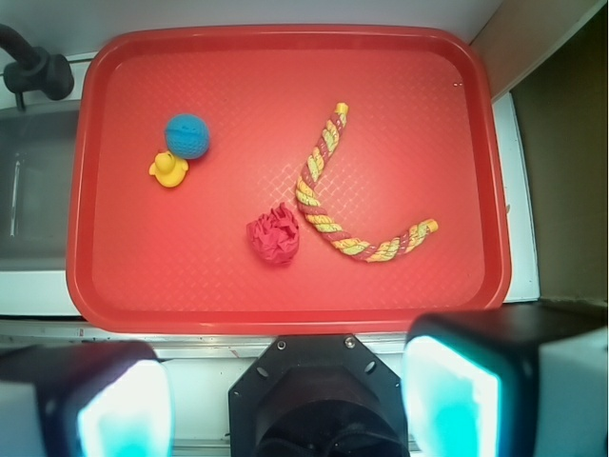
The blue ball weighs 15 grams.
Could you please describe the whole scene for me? A red tray holds a few small items: a blue textured ball, a yellow toy duck, a crumpled red ball-like object and a twisted red and yellow rope. Dark gripper parts with bright bluish-white glowing areas are visible along the bottom edge. Pale surfaces and a grey recessed area surround the tray.
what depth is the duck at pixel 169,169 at 27.7 cm
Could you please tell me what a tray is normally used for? A tray is normally used for holding and carrying items.
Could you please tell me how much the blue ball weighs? 15 grams
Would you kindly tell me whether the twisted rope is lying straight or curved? It is curved.
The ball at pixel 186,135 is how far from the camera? 26.5 cm
